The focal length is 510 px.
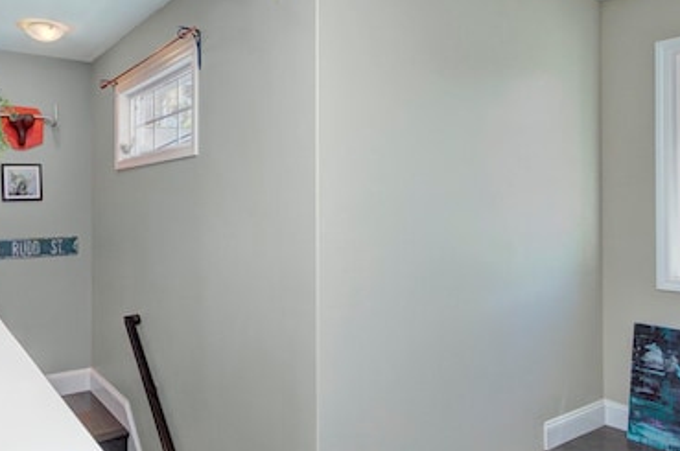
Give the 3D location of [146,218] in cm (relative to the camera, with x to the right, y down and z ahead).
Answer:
(-115, -5, 287)

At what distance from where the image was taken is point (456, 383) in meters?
2.16

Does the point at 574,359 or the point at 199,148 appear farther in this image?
the point at 574,359

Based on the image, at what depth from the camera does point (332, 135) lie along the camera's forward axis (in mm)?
1718

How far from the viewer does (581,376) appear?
280cm

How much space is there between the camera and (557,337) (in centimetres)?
264

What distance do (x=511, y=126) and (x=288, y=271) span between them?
49.3 inches

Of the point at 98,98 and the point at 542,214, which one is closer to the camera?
the point at 542,214

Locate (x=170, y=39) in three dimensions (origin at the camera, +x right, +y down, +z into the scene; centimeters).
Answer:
(-91, -99, 255)

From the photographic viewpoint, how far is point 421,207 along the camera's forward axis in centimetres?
201

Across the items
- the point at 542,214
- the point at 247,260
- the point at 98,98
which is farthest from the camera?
the point at 98,98

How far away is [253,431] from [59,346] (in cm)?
233

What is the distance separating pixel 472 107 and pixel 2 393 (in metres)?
1.93

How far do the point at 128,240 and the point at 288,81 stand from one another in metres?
1.86

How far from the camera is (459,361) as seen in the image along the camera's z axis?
2.17 metres

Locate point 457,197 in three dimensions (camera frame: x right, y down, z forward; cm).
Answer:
(46, -12, 216)

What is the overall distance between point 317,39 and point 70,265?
2.93 metres

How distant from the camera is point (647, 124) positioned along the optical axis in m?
2.73

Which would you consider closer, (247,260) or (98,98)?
(247,260)

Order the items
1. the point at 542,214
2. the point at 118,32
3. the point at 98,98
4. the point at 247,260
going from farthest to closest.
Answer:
1. the point at 98,98
2. the point at 118,32
3. the point at 542,214
4. the point at 247,260

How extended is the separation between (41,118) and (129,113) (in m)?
0.83

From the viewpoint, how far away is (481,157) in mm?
2253

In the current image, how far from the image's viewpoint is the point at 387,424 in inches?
75.8
